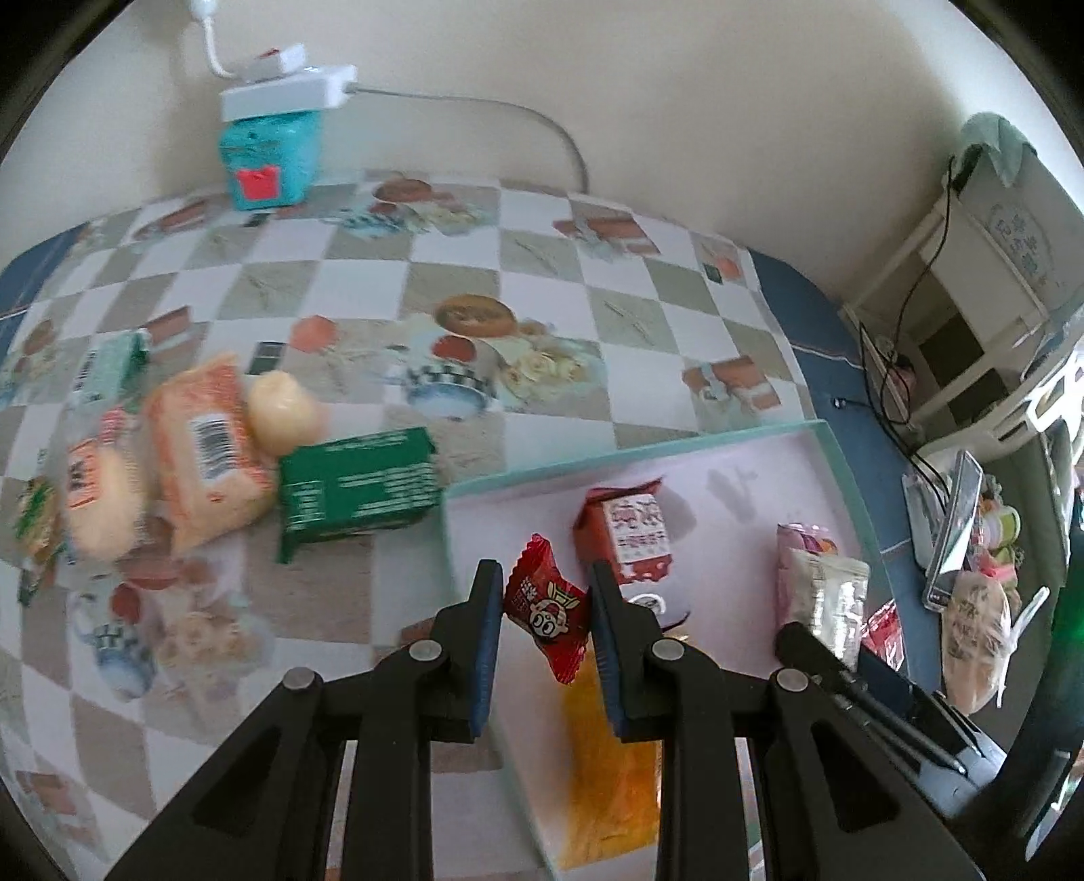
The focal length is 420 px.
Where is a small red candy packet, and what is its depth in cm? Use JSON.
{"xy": [543, 604], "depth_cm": 11.1}
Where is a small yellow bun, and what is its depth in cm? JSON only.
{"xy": [284, 414], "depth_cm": 16.5}
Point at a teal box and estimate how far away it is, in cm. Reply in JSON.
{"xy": [280, 163], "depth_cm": 21.8}
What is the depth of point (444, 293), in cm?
25.6
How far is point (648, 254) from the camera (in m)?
0.343
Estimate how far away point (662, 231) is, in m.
0.361
